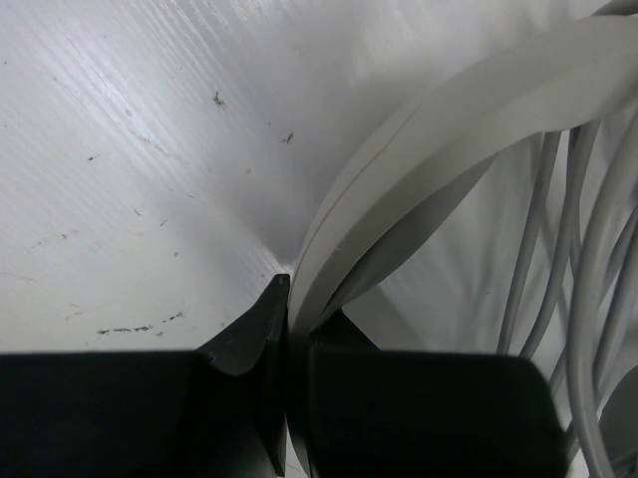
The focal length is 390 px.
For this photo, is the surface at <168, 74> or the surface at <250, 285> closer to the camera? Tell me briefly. Going with the surface at <168, 74>.
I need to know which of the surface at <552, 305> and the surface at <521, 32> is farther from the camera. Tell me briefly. The surface at <552, 305> is the farther one.
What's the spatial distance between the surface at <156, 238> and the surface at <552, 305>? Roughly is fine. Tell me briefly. Roughly 17 cm in a straight line.
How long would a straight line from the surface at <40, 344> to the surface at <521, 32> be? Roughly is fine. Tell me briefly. ~23 cm
